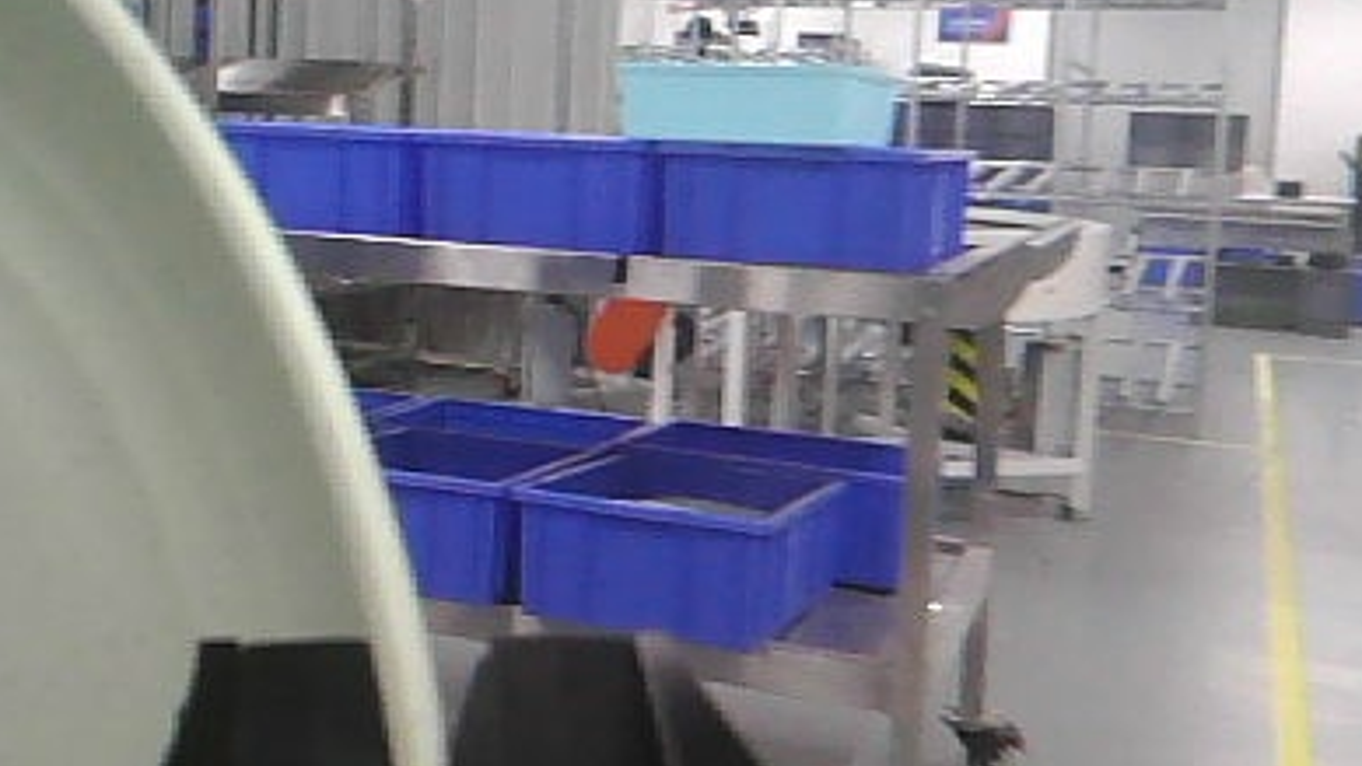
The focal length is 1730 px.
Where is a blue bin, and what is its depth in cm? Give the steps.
Location: (863, 208)
Edge pixels: (808, 263), (814, 147)
Size in pixels = √((814 - 808)² + (263 - 147)²) = 116 px
Physical size ≈ 13.3 cm
Distance = focal length · physical size / size in pixels = 1730 · 13.3 / 116 = 198.4 cm
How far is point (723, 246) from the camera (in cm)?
200.8
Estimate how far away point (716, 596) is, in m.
2.005
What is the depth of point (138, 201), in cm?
14.0
